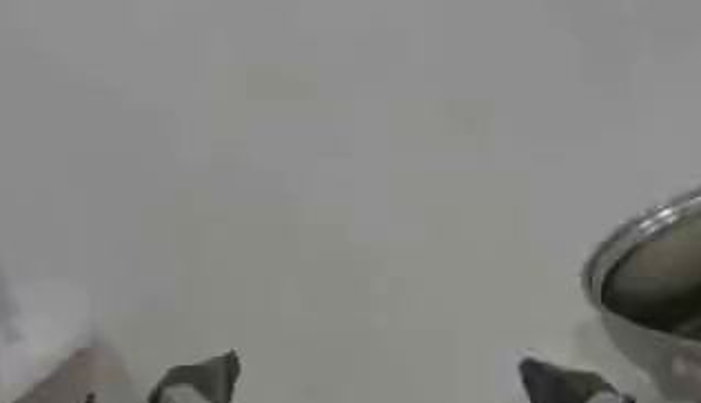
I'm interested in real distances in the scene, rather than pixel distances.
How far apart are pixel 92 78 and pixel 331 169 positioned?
0.827 feet

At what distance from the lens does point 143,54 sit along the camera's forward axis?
70.2 centimetres

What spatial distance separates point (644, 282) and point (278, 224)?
0.38 meters

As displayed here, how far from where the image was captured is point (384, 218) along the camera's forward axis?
2.317 feet

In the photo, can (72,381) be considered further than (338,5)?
Yes

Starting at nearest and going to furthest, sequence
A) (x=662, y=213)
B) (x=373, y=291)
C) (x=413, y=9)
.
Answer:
(x=662, y=213) < (x=413, y=9) < (x=373, y=291)

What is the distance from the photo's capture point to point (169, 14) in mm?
689

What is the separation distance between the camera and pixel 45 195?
0.75 m

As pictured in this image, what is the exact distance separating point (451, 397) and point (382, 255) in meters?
0.16

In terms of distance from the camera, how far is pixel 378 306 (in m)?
0.73

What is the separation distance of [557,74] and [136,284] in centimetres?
46.5

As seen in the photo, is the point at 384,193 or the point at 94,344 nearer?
the point at 384,193

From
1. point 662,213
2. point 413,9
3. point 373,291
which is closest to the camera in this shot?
point 662,213

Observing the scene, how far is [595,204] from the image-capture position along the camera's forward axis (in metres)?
0.67

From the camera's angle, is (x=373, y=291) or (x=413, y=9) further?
(x=373, y=291)

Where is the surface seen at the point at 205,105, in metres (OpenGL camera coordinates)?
(-0.140, 0.093, -0.705)

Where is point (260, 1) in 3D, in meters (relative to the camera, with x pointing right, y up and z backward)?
(-0.083, 0.186, -0.675)

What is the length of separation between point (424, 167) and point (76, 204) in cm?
35.6

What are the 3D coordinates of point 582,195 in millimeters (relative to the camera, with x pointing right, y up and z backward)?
(213, 5, -673)

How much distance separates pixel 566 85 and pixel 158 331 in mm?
475

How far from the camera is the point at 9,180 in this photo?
0.75 meters

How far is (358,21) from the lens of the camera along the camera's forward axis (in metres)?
0.67

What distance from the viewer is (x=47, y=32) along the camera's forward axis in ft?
2.33
